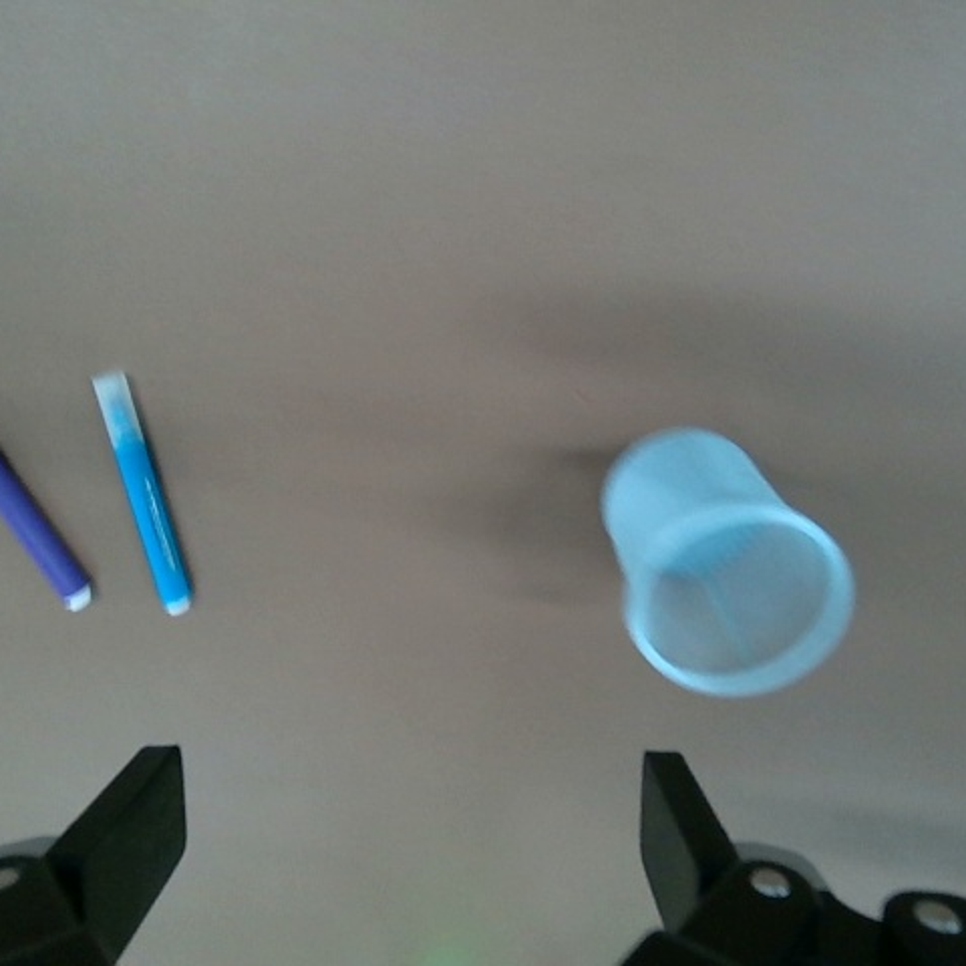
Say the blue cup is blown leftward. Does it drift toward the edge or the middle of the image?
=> the middle
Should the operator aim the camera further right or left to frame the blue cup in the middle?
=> right
